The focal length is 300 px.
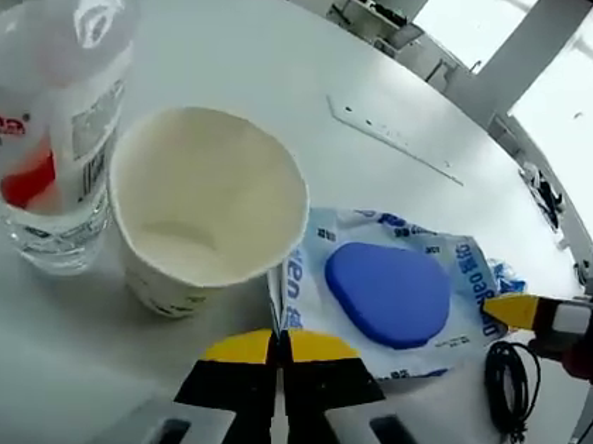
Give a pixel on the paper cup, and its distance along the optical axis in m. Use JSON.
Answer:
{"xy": [204, 210], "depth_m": 0.142}

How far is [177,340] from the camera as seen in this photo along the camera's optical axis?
0.129m

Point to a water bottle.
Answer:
(45, 105)

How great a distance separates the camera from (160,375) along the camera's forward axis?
11.5cm

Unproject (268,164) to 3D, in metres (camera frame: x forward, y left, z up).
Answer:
(0.117, 0.011, 0.023)

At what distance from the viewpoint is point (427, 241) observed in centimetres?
23.2

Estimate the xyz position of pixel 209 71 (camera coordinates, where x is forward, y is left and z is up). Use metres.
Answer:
(0.272, 0.090, 0.157)

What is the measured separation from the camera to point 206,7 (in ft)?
1.263

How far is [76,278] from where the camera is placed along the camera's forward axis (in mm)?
116

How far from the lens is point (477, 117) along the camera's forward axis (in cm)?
146.5

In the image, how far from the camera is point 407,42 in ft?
7.997

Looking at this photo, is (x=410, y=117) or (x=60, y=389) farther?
(x=410, y=117)

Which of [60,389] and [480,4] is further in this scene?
[480,4]

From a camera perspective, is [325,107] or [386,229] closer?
[386,229]

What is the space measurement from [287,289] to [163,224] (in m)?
0.074

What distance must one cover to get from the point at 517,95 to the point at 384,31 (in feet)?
5.446

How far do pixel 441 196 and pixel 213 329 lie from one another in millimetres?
351

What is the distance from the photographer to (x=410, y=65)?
10.056 feet

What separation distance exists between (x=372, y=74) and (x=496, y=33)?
10.608 ft
